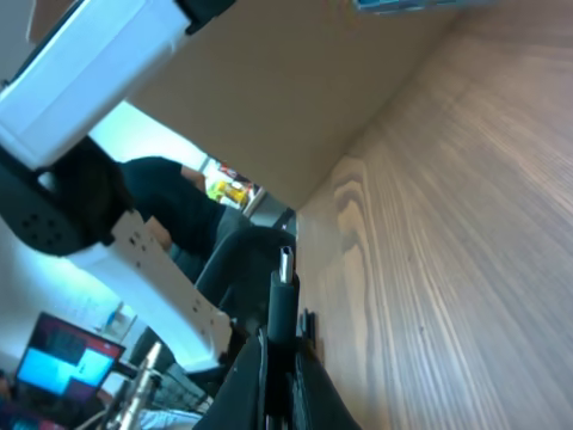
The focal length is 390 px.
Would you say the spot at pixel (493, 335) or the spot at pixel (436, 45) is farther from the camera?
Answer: the spot at pixel (436, 45)
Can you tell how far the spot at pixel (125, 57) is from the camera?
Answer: 24.6 centimeters
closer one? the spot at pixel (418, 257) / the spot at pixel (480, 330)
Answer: the spot at pixel (480, 330)
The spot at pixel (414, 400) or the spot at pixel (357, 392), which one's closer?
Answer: the spot at pixel (414, 400)
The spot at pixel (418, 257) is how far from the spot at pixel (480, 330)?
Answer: 14.0 centimeters
